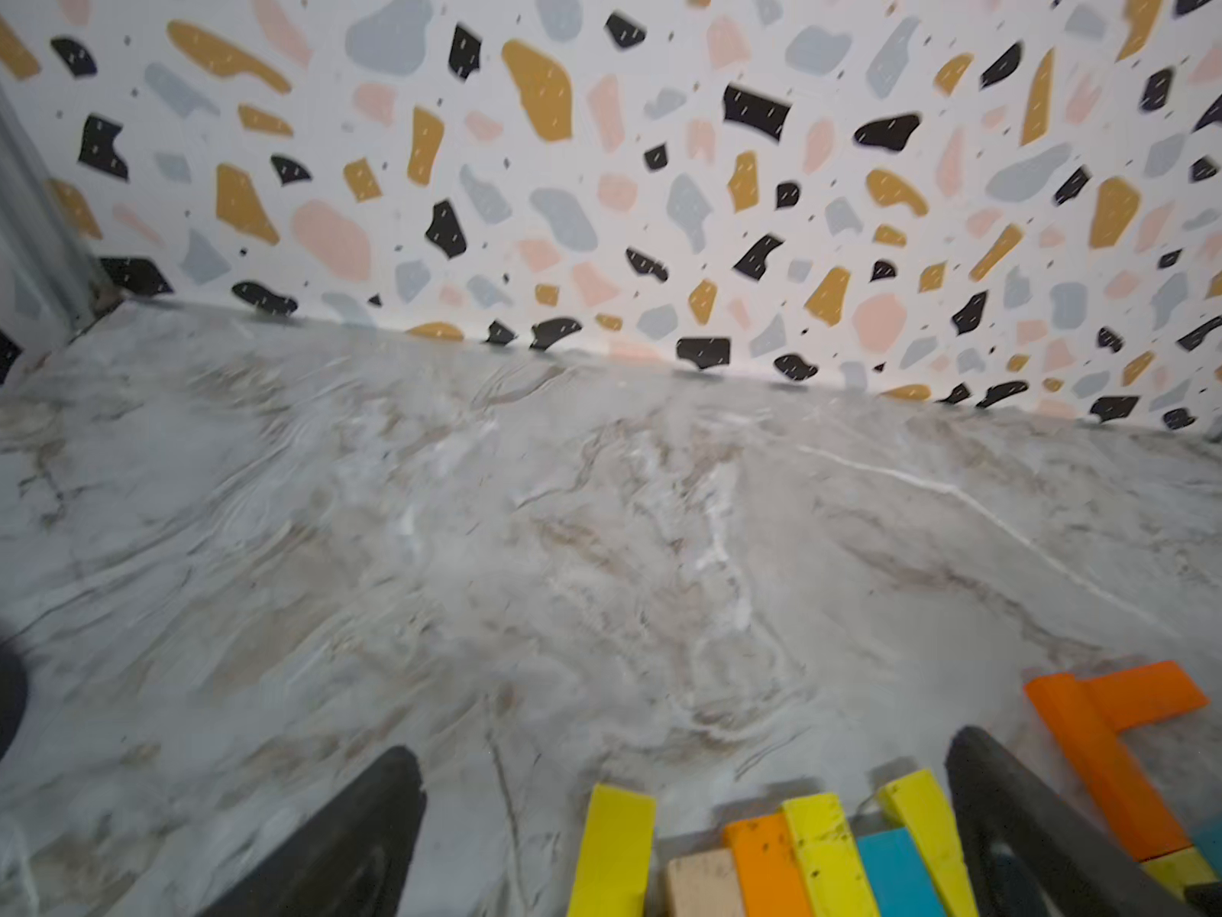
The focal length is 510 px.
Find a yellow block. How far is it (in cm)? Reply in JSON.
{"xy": [610, 880], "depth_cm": 21.1}
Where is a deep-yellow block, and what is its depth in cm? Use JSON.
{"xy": [916, 804], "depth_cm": 25.3}
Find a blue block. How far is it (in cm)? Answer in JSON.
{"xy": [896, 870], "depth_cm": 23.2}
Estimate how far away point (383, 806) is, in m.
0.083
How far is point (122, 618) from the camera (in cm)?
25.6
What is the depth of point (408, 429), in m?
0.377
